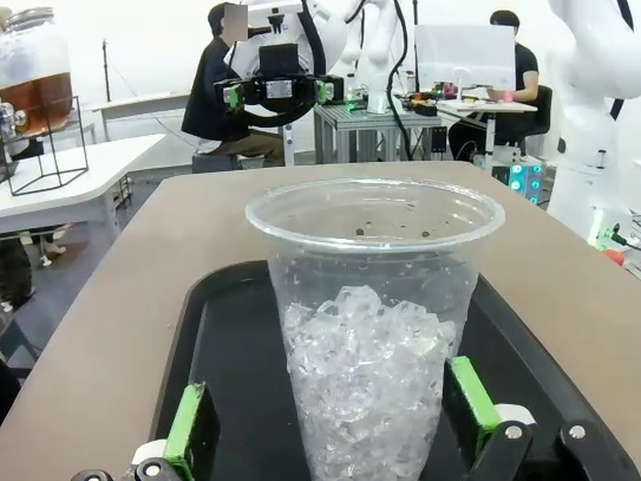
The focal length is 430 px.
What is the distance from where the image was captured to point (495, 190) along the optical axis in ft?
2.141

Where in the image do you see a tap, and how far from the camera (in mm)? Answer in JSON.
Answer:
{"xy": [6, 121], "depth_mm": 628}

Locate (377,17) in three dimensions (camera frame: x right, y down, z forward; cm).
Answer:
(30.6, -123.4, 211.9)

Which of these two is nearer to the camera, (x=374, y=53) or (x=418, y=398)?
(x=418, y=398)

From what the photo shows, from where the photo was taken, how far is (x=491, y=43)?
206.1cm

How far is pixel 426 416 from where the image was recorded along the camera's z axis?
149mm

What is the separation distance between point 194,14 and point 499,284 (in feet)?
12.464

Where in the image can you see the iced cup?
[368, 361]

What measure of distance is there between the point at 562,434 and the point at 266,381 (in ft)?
0.725

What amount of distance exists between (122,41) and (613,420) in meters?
4.104

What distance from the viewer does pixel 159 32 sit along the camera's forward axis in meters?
3.314

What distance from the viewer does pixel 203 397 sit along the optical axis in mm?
129

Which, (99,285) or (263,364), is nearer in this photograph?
(263,364)

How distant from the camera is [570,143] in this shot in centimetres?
64.6

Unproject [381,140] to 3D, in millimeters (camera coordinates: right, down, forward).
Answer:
(358, -592, 2437)

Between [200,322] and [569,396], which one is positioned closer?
[569,396]

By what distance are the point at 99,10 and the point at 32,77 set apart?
3.307 metres

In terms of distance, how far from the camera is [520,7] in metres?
3.405

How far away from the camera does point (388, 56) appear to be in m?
2.223
